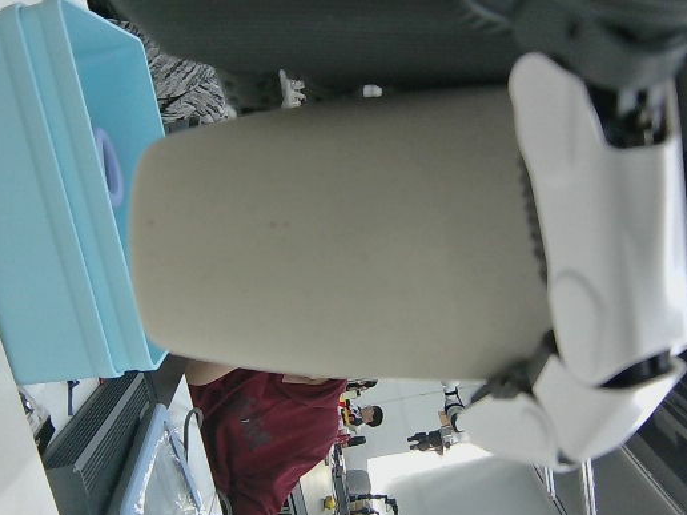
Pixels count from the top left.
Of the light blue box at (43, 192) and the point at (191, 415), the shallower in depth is the light blue box at (43, 192).
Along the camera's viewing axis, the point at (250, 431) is 1645 millimeters out.
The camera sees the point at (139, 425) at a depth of 843 millimeters.
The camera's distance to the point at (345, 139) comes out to 122 millimeters.
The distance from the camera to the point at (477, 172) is 111 millimeters.
